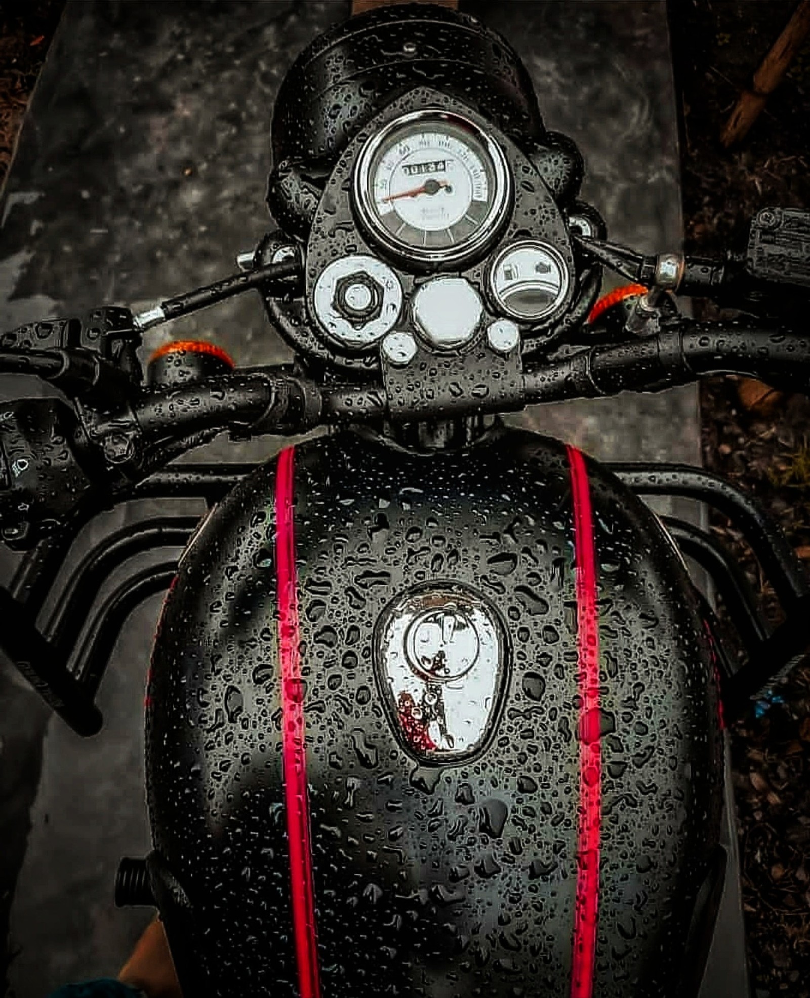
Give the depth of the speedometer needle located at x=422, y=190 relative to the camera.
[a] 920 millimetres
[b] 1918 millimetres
a
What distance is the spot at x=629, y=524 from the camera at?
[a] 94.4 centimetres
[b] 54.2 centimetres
a
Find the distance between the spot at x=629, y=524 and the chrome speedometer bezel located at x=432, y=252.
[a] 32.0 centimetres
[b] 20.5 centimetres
b
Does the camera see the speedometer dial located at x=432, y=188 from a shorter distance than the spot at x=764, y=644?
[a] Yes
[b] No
a
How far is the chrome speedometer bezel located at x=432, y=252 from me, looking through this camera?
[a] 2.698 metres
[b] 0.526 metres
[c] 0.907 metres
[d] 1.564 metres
c
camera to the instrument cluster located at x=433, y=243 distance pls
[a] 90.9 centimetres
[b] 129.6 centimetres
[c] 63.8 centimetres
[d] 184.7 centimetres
a
